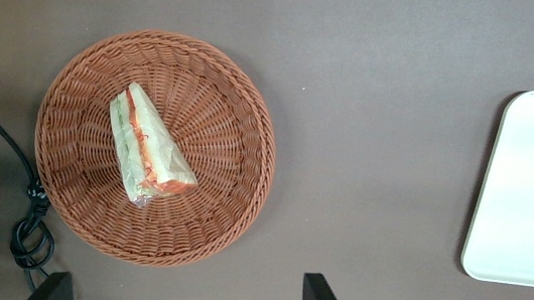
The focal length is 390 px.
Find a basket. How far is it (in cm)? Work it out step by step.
Pixel: (229, 80)
Edge pixels: (35, 148), (274, 148)
Size in pixels = 274 - 35 = 239 px
Physical size ≈ 28.9 cm
Distance = focal length * physical size / size in pixels = 390 * 28.9 / 239 = 47.2 cm
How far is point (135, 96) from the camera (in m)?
0.465
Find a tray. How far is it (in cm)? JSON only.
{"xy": [510, 199], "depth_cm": 51.9}
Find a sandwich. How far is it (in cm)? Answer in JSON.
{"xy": [147, 146], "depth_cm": 42.3}
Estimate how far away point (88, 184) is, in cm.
52.7
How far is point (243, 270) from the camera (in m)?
0.563
